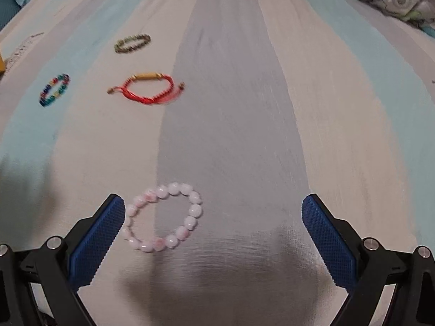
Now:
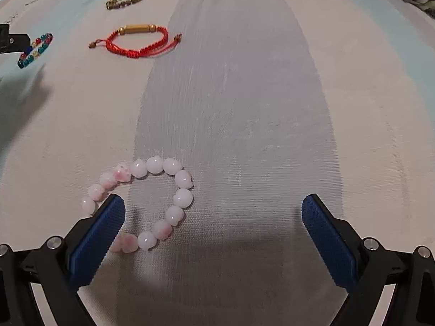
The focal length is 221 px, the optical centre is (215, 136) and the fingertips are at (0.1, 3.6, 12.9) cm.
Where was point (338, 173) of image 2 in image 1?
[309, 189]
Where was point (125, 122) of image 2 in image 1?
[148, 157]
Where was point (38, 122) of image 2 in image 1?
[71, 157]
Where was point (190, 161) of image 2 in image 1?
[199, 184]
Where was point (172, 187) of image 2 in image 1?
[187, 204]
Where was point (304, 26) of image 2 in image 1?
[285, 65]
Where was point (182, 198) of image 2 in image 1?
[194, 210]
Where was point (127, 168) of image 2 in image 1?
[153, 192]
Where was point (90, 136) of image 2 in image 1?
[121, 168]
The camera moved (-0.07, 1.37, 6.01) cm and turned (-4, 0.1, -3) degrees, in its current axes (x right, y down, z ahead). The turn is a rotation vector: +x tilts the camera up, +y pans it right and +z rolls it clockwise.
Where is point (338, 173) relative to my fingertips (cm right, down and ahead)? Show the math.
Same point in image 1: (309, 189)
Lens distortion: too large to triangulate
Depth by eye ≈ 13.9 cm
Right of the camera ≈ 8.8 cm
Down from the camera ≈ 2.6 cm
From the fingertips = (right, down, depth) - fingertips = (8.8, 2.6, 13.9) - (0.1, 3.6, 12.9) = (8.7, -1.0, 1.0) cm
If I closed now, would that point be between the fingertips? no
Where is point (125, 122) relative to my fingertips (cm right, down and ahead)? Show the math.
Same point in image 1: (148, 157)
Lens distortion: too large to triangulate
Depth by eye ≈ 15.8 cm
Right of the camera ≈ -6.9 cm
Down from the camera ≈ -1.1 cm
From the fingertips = (right, down, depth) - fingertips = (-6.9, -1.1, 15.8) - (0.1, 3.6, 12.9) = (-7.0, -4.7, 2.9) cm
If I closed now, would that point be between the fingertips? no
